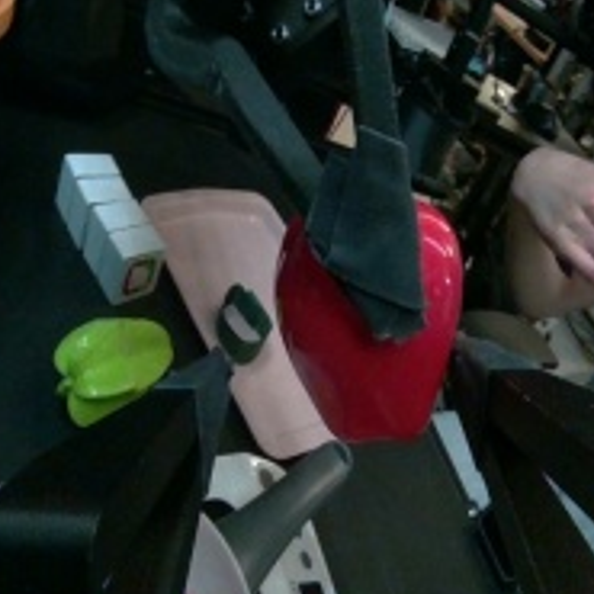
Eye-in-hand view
Compare the depth of pixel (505, 576) and pixel (56, 585). Which is farther?
[A] pixel (505, 576)
[B] pixel (56, 585)
[A]
How far is pixel (216, 550) from where the picture was taken?
[A] 14.1 cm
[B] 22.8 cm
[B]
Guess how far pixel (17, 541) is from the lens.
[A] 7.2 cm
[B] 14.1 cm
[A]
